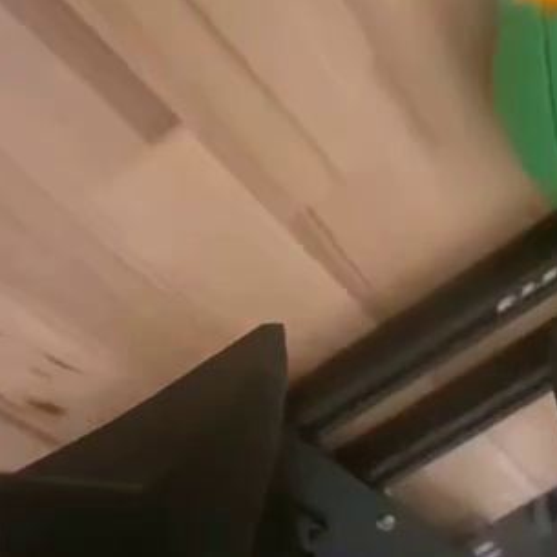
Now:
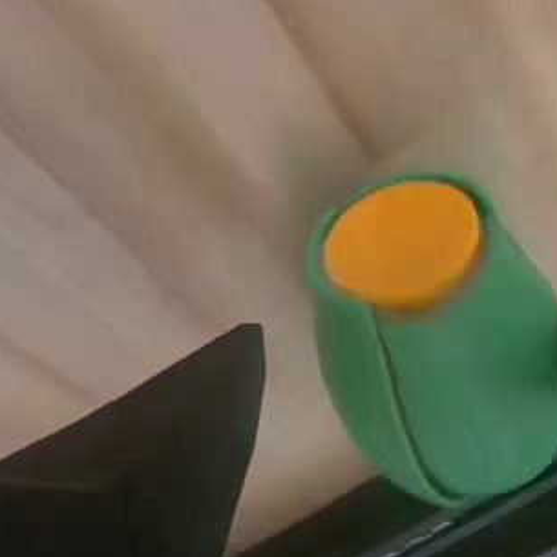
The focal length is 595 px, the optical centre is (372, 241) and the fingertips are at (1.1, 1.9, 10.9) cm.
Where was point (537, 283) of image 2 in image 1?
out of view
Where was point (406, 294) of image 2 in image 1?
out of view
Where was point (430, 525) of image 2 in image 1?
[542, 271]
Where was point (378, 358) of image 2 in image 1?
[540, 43]
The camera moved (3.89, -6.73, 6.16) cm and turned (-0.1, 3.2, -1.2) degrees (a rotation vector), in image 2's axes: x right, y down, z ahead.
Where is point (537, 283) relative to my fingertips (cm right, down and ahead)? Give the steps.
In image 1: out of view, so can't triangulate
Estimated depth ~ 11.1 cm
Right of the camera = (x - centre x) * depth / focal length = (537 - 372) * 11.1 / 595 = 3.1 cm
Down from the camera = (y - centre y) * depth / focal length = (283 - 241) * 11.1 / 595 = 0.8 cm
From the fingertips = (right, down, depth) - fingertips = (3.1, 0.8, 11.1) - (1.1, 1.9, 10.9) = (2.0, -1.1, 0.2) cm
Would closing now pinch that exact spot? maybe
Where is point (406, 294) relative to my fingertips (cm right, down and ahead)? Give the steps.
In image 1: out of view, so can't triangulate
Estimated depth ~ 10.1 cm
Right of the camera = (x - centre x) * depth / focal length = (406 - 372) * 10.1 / 595 = 0.6 cm
Down from the camera = (y - centre y) * depth / focal length = (294 - 241) * 10.1 / 595 = 0.9 cm
From the fingertips = (right, down, depth) - fingertips = (0.6, 0.9, 10.1) - (1.1, 1.9, 10.9) = (-0.5, -1.0, -0.8) cm
Would closing now pinch that exact spot? maybe
